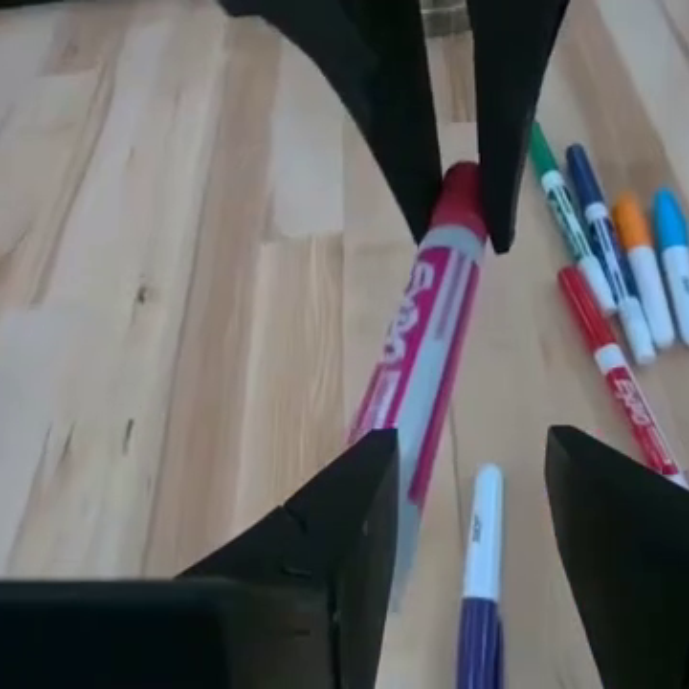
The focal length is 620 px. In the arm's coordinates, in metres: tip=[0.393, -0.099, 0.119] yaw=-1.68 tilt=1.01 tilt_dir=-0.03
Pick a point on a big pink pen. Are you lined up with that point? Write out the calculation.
Big pink pen: pixel (422, 355)
Spot straight below the gripper: (498, 627)
Error right in the picture ≈ -0.010 m
Error up in the picture ≈ 0.026 m
Picture right, in the arm's axes = (cos(yaw), sin(yaw)) = (cos(-1.68), sin(-1.68)) = (-0.109, -0.994)
Picture up, in the arm's axes = (-sin(yaw), cos(yaw)) = (0.994, -0.109)
Move = error right · picture right + error up · picture up = -0.010 · (-0.109, -0.994) + 0.026 · (0.994, -0.109) = (0.027, 0.007) m
Goal = tip + move = (0.393, -0.099) + (0.027, 0.007) = (0.420, -0.092) m
Distance to move = √(0.027² + 0.007²) = 0.028 m
Lined up (within 0.02 m)? 0.028 ≥ 0.02, so no
